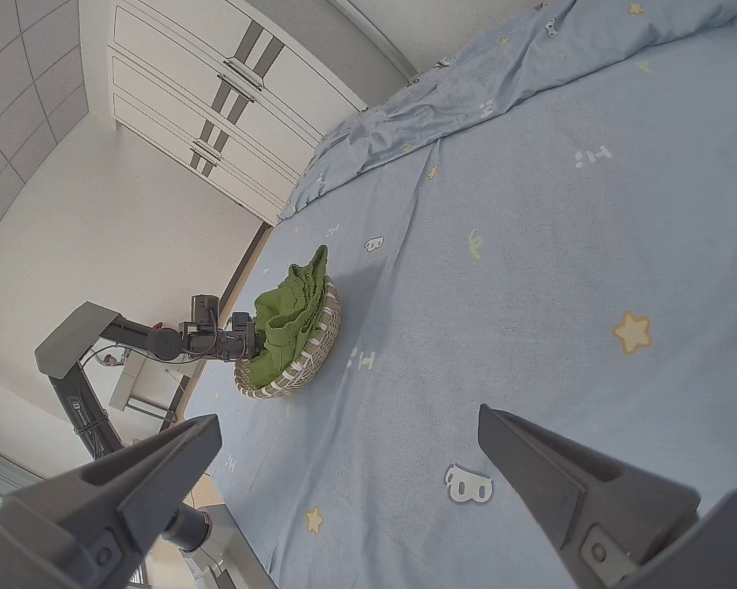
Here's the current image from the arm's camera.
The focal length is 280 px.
Along the viewing direction, how far away is pixel (438, 67)? (Unit: centimeters) Answer: ~81.0 centimeters
Along the viewing direction, how far away is pixel (571, 413)? (Unit: centimeters) Answer: ~20.4 centimeters
Along the viewing direction, how far away is pixel (495, 368)? (Unit: centimeters) Answer: ~27.7 centimeters
Along the viewing direction, how far away is pixel (177, 372)? (Unit: centimeters) Answer: ~271.2 centimeters
Along the viewing direction, how far away is pixel (357, 120)? (Unit: centimeters) Answer: ~102.4 centimeters
Along the viewing direction, how far away is pixel (130, 424)? (Unit: centimeters) Answer: ~226.8 centimeters
How far from the camera would you say pixel (468, 523) is? (Unit: centimeters) Answer: ~21.0 centimeters
